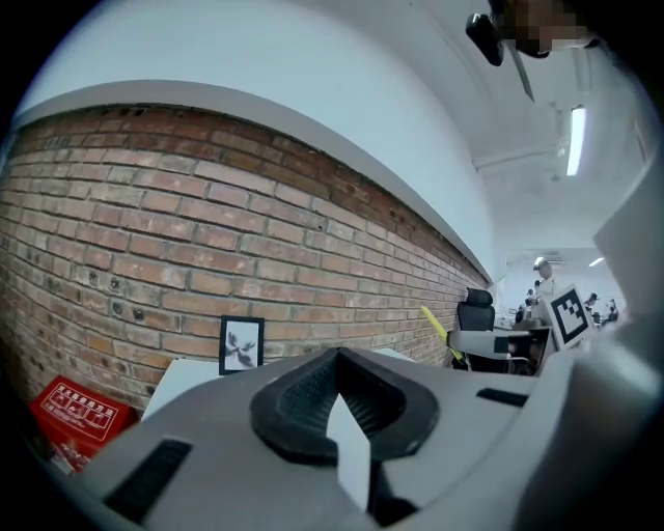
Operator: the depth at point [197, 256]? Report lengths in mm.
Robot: That's 318 mm.
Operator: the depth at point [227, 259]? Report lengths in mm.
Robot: That's 358 mm.
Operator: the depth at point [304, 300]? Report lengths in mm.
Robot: That's 467 mm.
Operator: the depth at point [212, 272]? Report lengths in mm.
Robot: That's 338 mm.
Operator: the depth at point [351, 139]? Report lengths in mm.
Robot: That's 380 mm.
